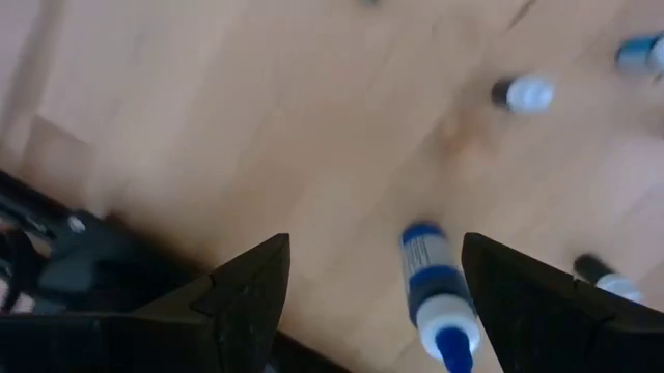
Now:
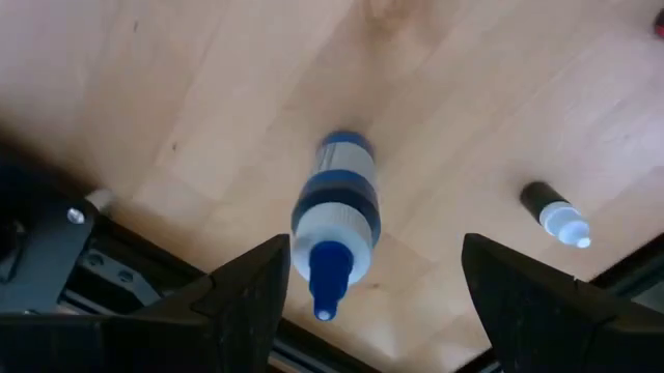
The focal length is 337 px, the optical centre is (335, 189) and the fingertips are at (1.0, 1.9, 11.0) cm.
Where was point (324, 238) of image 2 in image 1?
[440, 326]
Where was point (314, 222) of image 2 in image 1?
[429, 314]
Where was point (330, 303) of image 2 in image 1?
[464, 372]
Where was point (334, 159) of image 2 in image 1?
[428, 253]
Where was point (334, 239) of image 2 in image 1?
[448, 325]
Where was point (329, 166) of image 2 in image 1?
[427, 261]
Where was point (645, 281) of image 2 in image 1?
out of view
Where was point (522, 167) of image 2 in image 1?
[573, 242]
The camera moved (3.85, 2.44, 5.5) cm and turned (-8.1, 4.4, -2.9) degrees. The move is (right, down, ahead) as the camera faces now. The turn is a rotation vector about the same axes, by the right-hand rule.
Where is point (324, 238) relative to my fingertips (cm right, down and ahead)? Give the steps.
In image 1: (440, 326)
Lens distortion: small
Without the rotation = (440, 326) rotated by (8.1, -4.4, 2.9) degrees = (403, 275)
Parallax in x = 403 - 324 = 79 px
Pixels from centre = 403 - 335 = 68 px
Depth = (focal length * move right - pixels from centre * move ahead) / parallax = (337 * 3.85 - 68 * 5.5) / 79 = (1297.45 - 374) / 79 = 923.45 / 79 = 11.7 cm
Right of the camera = (x - centre x) * depth / focal length = (324 - 335) * 11.7 / 337 = -0.4 cm
Down from the camera = (y - centre y) * depth / focal length = (238 - 189) * 11.7 / 337 = 1.7 cm
Offset = (right, down, depth) - fingertips = (-0.4, 1.7, 11.7) - (1.0, 1.9, 11.0) = (-1.4, -0.2, 0.7) cm
Is that point where the fingertips would close? maybe
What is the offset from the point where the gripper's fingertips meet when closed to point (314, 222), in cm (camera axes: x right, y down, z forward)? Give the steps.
In image 1: (429, 314)
Lens distortion: small
Without the rotation = (429, 314) rotated by (8.1, -4.4, 2.9) degrees = (394, 264)
Parallax in x = 394 - 314 = 80 px
Pixels from centre = 394 - 335 = 59 px
Depth = (focal length * move right - pixels from centre * move ahead) / parallax = (337 * 3.85 - 59 * 5.5) / 80 = (1297.45 - 324.5) / 80 = 972.95 / 80 = 12.2 cm
Right of the camera = (x - centre x) * depth / focal length = (314 - 335) * 12.2 / 337 = -0.8 cm
Down from the camera = (y - centre y) * depth / focal length = (222 - 189) * 12.2 / 337 = 1.2 cm
Offset = (right, down, depth) - fingertips = (-0.8, 1.2, 12.2) - (1.0, 1.9, 11.0) = (-1.8, -0.7, 1.2) cm
Is that point where the fingertips would close? maybe
